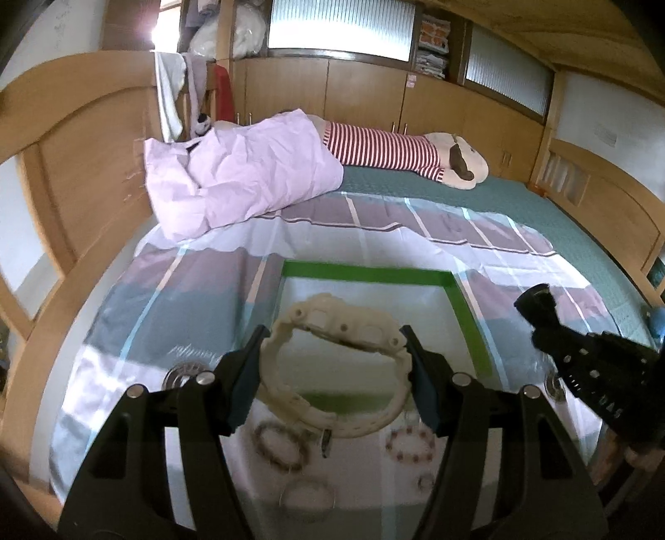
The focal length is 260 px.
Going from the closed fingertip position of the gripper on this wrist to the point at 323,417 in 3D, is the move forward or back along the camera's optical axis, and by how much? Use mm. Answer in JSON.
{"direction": "back", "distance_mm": 24}

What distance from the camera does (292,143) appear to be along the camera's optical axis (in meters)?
0.67

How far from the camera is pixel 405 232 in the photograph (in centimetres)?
58.8

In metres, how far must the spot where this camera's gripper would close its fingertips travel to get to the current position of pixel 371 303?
0.29

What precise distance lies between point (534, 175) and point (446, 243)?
1.40 metres

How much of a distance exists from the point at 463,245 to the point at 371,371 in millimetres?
442

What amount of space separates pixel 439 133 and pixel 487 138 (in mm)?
413

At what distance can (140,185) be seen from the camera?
0.47 meters

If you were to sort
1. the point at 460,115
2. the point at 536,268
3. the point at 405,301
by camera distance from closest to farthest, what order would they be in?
the point at 405,301 < the point at 536,268 < the point at 460,115

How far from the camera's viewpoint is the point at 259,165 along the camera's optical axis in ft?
1.90

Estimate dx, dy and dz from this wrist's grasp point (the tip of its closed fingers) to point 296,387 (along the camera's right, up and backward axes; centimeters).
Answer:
(-4.4, -12.1, -16.2)

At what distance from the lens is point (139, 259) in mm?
434

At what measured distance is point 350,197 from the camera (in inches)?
29.15

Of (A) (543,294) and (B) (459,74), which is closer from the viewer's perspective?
(A) (543,294)

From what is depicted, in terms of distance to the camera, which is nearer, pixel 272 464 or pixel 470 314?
pixel 272 464

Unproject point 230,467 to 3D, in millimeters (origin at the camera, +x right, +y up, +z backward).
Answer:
(-111, -223, -196)

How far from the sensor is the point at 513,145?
1.17m

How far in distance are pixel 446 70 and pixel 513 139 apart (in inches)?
23.41

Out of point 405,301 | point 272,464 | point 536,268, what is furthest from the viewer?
point 536,268

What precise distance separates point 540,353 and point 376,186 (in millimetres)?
714

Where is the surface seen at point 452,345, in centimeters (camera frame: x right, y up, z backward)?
(18.2, -12.5, -34.4)

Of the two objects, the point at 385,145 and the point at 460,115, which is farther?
the point at 460,115

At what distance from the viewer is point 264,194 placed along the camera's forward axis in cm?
58.0

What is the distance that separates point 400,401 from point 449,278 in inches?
13.32

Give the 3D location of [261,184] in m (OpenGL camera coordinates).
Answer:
(-0.169, 0.190, -0.574)

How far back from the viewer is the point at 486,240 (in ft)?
2.10

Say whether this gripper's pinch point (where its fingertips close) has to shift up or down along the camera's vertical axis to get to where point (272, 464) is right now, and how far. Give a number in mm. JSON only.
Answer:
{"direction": "down", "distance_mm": 187}
